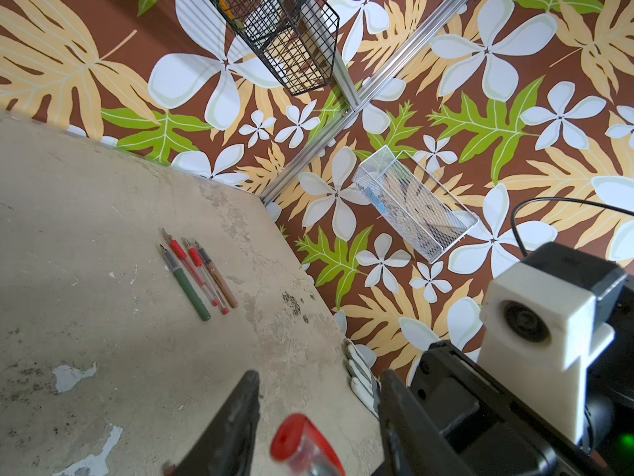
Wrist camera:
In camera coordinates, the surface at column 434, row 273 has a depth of 673 mm.
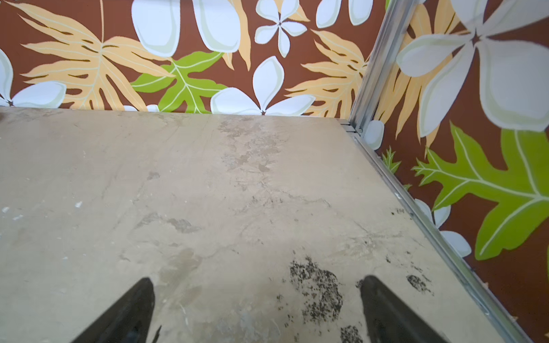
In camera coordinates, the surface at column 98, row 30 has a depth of 359 mm.
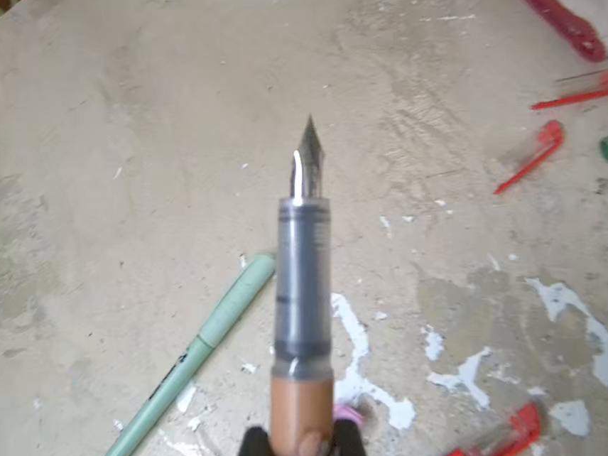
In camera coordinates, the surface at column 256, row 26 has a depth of 369 mm.
